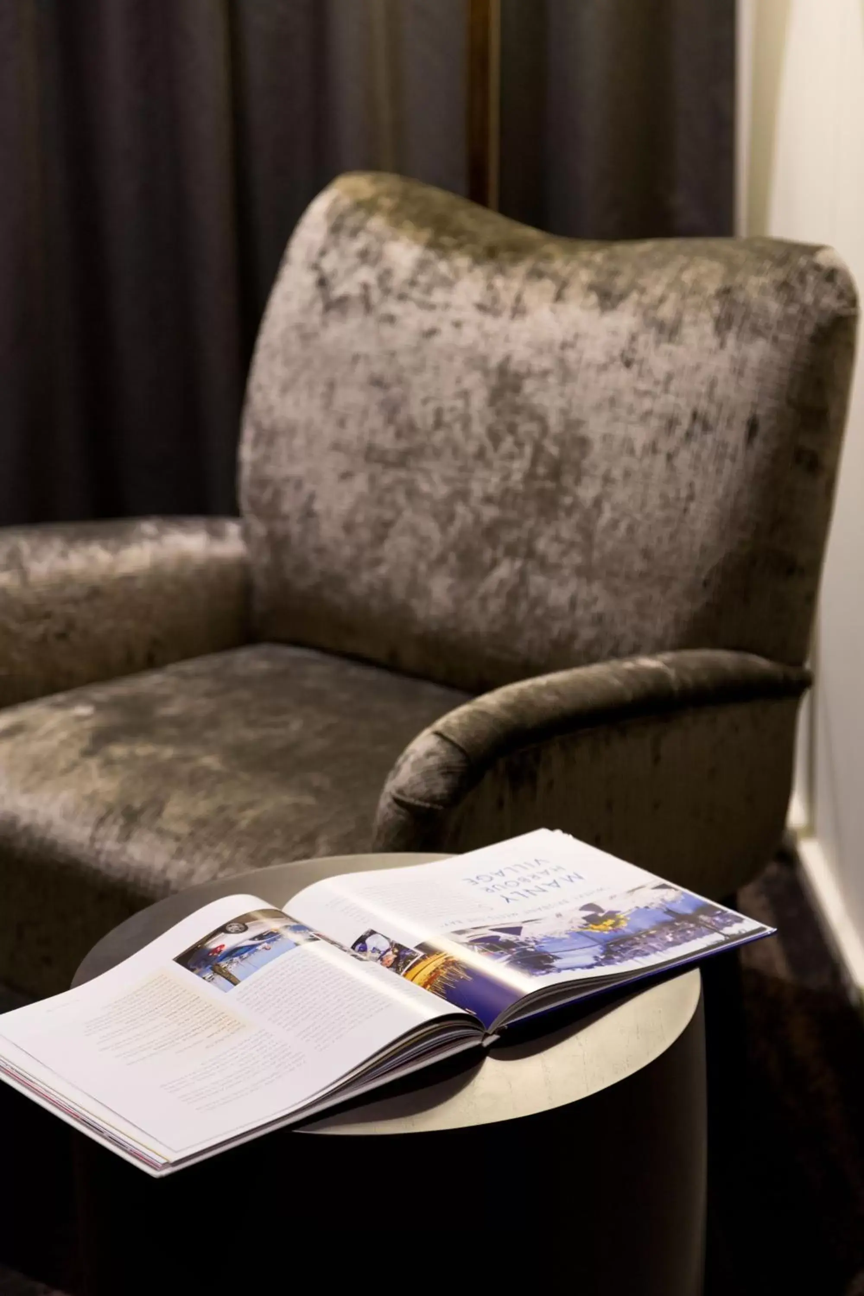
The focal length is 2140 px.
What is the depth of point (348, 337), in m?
2.188
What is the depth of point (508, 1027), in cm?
132.8
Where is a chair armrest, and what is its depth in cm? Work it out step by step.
Position in the image: (611, 766)
Edge pixels: (386, 786), (790, 751)
Size in the image = √((790 - 386)² + (786 - 751)²) = 406 px
Physical size ≈ 33.1 cm
Distance = focal length · physical size / size in the image = 2140 · 33.1 / 406 = 174.5 cm
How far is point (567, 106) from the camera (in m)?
2.580
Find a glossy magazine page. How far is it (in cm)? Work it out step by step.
Position in the image: (519, 923)
Edge pixels: (294, 915), (768, 931)
Size in the image = √((768 - 294)² + (931 - 915)²) = 474 px
Physical size ≈ 31.6 cm
Distance = focal length · physical size / size in the image = 2140 · 31.6 / 474 = 142.7 cm
